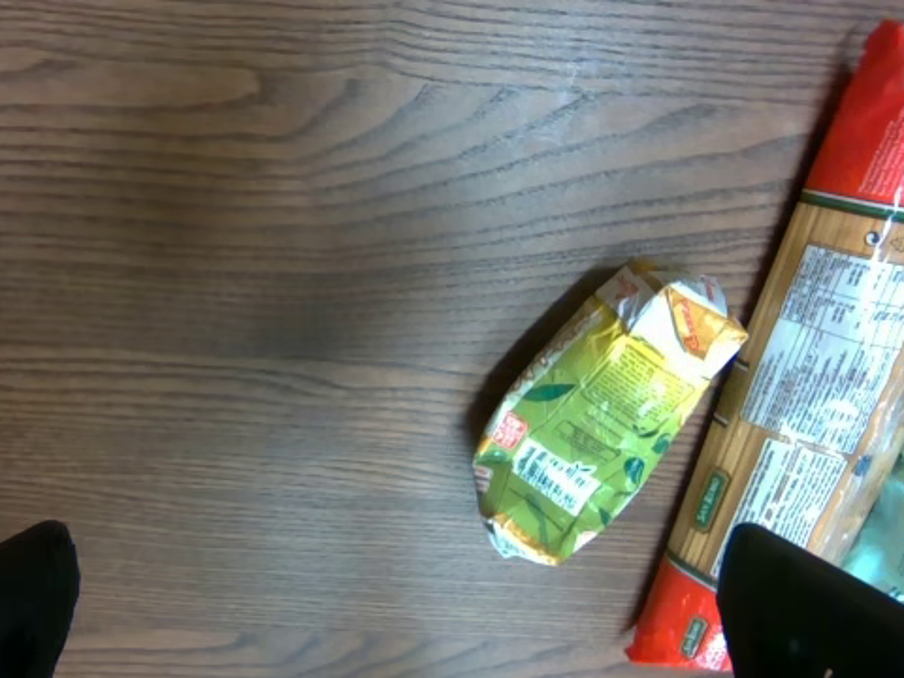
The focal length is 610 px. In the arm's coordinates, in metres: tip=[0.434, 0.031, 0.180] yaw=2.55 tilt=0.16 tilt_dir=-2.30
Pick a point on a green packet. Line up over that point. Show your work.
Green packet: at (601, 398)
Spot straight below the gripper: (379, 290)
Gap right in the image ≈ 0.089 m
Gap up in the image ≈ -0.033 m
Image right, in the arm's axes = (cos(yaw), sin(yaw)) = (cos(2.55), sin(2.55)) = (-0.830, 0.558)
Image up, in the arm's axes = (-sin(yaw), cos(yaw)) = (-0.558, -0.830)
Move = gap right · image right + gap up · image up = 0.089 · (-0.830, 0.558) + (-0.033) · (-0.558, -0.830) = (-0.055, 0.077) m
Target = tip + move = (0.434, 0.031) + (-0.055, 0.077) = (0.379, 0.108) m
Length of the move = √((-0.055)² + 0.077²) = 0.095 m
Lined up before moving (within 0.02 m)? 0.095 ≥ 0.02, so no
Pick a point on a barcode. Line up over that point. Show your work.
Barcode: at (564, 481)
Spot straight below the gripper: (379, 290)
Gap right in the image ≈ 0.079 m
Gap up in the image ≈ -0.073 m
Image right, in the arm's axes = (cos(yaw), sin(yaw)) = (cos(2.55), sin(2.55)) = (-0.830, 0.558)
Image up, in the arm's axes = (-sin(yaw), cos(yaw)) = (-0.558, -0.830)
Move = gap right · image right + gap up · image up = 0.079 · (-0.830, 0.558) + (-0.073) · (-0.558, -0.830) = (-0.025, 0.105) m
Target = tip + move = (0.434, 0.031) + (-0.025, 0.105) = (0.409, 0.136) m
Length of the move = √((-0.025)² + 0.105²) = 0.108 m
Lined up before moving (within 0.02 m)? 0.108 ≥ 0.02, so no
